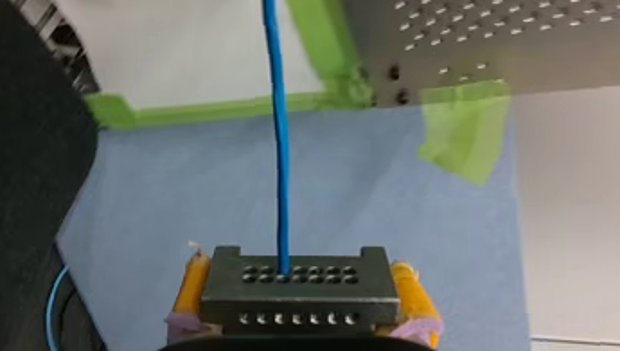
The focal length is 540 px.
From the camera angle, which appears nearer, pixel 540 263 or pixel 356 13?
pixel 356 13

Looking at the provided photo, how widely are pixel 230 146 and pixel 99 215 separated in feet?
0.780

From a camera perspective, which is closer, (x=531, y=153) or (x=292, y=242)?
(x=531, y=153)

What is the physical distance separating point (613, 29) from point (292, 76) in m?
0.261

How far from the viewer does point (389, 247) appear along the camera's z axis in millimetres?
717

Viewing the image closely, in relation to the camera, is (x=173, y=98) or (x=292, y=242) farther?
(x=292, y=242)

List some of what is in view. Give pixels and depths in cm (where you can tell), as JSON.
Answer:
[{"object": "blue mat", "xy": [342, 191], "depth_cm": 69.5}, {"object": "blue cable", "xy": [281, 130]}, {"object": "connector", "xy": [297, 297]}]

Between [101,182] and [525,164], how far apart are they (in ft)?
1.842

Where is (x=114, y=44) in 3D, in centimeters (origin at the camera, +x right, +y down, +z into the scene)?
(-20.0, -13.4, 55.5)

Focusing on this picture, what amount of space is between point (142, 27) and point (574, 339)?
708 millimetres

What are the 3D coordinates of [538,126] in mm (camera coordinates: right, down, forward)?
(261, -55, 634)

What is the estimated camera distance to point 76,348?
83.0 cm

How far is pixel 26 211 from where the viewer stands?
57.3cm

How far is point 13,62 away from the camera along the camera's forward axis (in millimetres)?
545

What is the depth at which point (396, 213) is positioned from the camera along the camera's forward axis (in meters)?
0.696

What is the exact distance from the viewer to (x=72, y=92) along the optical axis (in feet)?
2.040

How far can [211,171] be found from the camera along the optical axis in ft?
2.339

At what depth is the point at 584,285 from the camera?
0.763 meters
